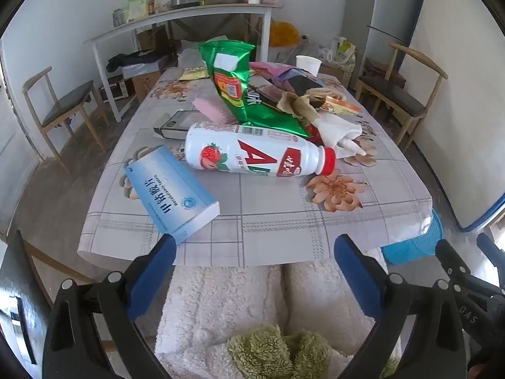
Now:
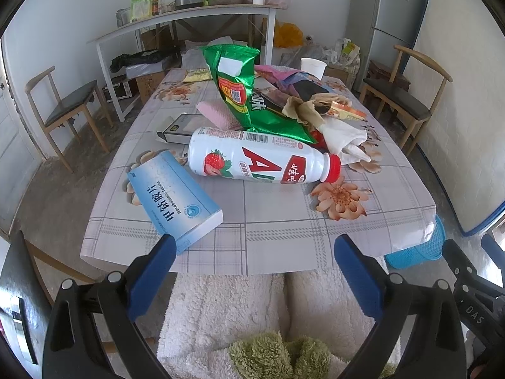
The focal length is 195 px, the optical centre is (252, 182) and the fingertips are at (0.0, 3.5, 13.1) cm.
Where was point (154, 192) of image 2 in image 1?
[151, 185]
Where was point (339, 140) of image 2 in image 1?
[334, 134]
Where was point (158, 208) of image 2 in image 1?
[155, 201]
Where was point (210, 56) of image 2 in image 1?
[206, 53]
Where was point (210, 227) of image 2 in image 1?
[207, 219]
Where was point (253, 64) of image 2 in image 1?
[248, 60]
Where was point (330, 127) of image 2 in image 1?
[325, 121]
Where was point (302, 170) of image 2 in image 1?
[297, 163]
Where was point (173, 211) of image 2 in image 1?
[170, 203]
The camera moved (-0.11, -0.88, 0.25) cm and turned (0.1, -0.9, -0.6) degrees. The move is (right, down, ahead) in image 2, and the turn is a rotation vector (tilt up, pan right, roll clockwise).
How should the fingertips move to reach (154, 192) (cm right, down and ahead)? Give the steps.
Same point in image 1: (151, 185)
Lens distortion: too large to triangulate
Estimated depth ≈ 21.1 cm
Right of the camera ≈ -11.8 cm
Down from the camera ≈ 1.2 cm
Offset = (right, down, depth) - fingertips = (-11.8, 1.2, 21.1) - (0.0, 3.5, 13.1) = (-11.8, -2.3, 8.0) cm
Would closing now pinch that exact spot? no
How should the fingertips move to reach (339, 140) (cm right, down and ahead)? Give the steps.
Same point in image 1: (334, 134)
Lens distortion: small
Corrected for the turn = (334, 134) rotated by (-0.1, 0.9, 0.6) degrees = (338, 135)
Disparity in y = 135 - 140 = -5 px, too small to triangulate
Estimated depth ≈ 26.6 cm
Right of the camera ≈ 13.0 cm
Down from the camera ≈ -6.3 cm
Offset = (right, down, depth) - fingertips = (13.0, -6.3, 26.6) - (0.0, 3.5, 13.1) = (13.0, -9.8, 13.5) cm
Would closing now pinch that exact spot? no
